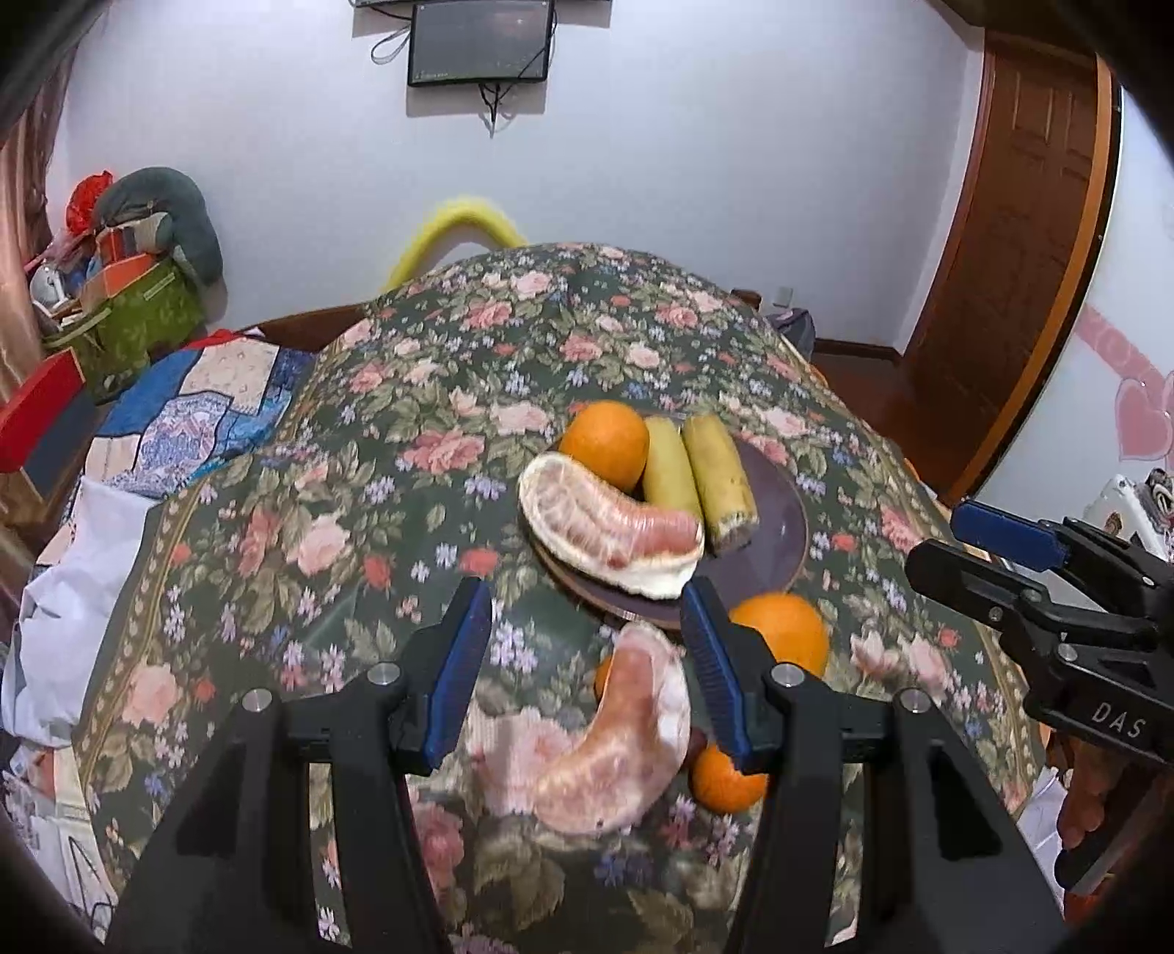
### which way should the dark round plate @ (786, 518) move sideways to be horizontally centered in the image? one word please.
Left

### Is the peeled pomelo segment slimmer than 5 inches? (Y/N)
Y

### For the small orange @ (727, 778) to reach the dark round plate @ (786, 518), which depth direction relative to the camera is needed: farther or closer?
Farther

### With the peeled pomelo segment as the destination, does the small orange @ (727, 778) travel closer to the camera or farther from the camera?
Farther

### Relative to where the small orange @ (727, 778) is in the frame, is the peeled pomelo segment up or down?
Up

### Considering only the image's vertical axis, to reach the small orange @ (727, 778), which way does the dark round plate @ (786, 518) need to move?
Down

